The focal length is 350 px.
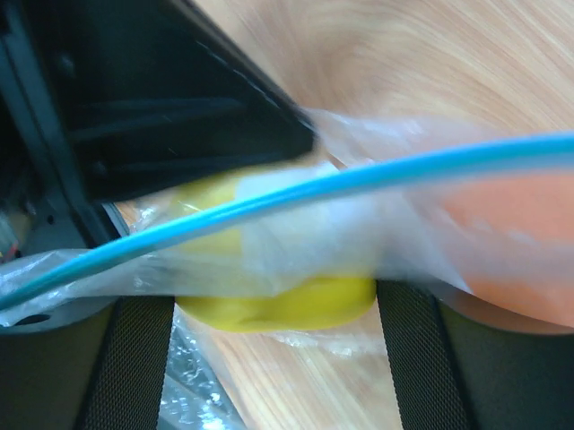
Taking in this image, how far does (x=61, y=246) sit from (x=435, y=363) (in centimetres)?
23.8

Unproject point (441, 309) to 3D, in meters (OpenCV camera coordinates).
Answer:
(0.041, 0.025, 0.089)

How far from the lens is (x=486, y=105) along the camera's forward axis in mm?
155

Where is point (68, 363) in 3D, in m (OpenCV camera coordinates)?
(-0.043, 0.030, 0.069)

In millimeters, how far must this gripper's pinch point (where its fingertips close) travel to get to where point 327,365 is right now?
72

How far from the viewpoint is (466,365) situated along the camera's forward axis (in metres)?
0.077

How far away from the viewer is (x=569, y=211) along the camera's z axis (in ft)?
0.477

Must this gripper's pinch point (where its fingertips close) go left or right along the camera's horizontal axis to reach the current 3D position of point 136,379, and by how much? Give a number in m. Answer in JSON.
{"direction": "left", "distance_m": 0.042}

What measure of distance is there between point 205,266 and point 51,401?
0.194 ft

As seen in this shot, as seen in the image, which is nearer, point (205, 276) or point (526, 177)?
point (205, 276)

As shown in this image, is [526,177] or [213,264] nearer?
[213,264]

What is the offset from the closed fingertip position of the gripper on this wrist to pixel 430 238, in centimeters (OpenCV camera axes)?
(6.9, -0.9, 1.2)

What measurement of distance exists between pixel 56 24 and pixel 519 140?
0.565 feet

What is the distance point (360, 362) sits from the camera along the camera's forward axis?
0.175m

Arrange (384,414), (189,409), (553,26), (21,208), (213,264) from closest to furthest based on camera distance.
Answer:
(21,208) → (213,264) → (553,26) → (384,414) → (189,409)

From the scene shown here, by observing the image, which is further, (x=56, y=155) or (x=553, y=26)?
(x=553, y=26)

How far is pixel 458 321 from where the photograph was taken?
8.0 centimetres

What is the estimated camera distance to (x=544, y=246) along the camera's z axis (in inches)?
5.84

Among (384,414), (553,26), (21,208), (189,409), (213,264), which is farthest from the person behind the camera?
(189,409)

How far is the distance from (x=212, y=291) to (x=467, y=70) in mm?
148

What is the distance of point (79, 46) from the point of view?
0.085 metres

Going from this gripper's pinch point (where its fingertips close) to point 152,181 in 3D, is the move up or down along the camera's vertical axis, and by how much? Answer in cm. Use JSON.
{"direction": "up", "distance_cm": 3.0}

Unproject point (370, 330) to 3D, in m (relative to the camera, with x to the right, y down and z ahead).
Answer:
(0.044, 0.058, 0.173)

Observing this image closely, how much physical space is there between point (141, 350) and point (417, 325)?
84 mm

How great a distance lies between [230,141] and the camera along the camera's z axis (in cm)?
11.5

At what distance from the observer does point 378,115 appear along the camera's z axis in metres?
0.170

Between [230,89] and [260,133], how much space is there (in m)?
0.019
